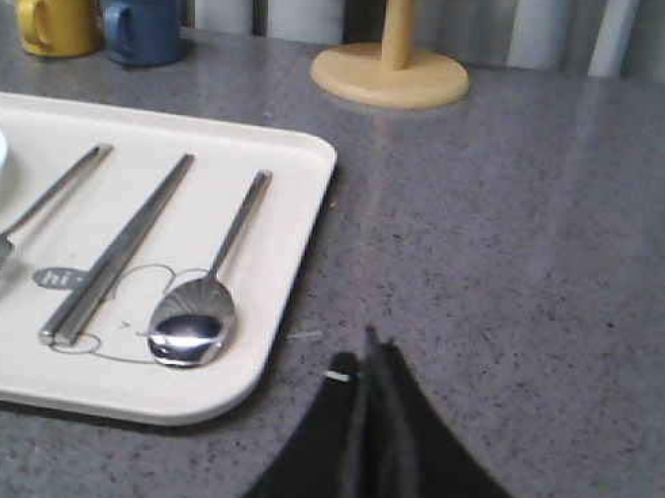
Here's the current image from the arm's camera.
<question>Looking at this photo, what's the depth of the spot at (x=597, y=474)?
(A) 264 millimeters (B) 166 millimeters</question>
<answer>(A)</answer>
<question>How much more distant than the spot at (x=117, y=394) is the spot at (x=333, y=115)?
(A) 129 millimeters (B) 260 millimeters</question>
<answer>(B)</answer>
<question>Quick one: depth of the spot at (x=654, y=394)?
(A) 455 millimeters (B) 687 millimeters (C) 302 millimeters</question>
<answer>(C)</answer>
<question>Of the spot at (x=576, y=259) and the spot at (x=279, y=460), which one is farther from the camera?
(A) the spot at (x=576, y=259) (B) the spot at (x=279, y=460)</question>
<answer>(A)</answer>
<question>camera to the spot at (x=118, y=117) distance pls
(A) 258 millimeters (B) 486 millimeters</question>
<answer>(B)</answer>
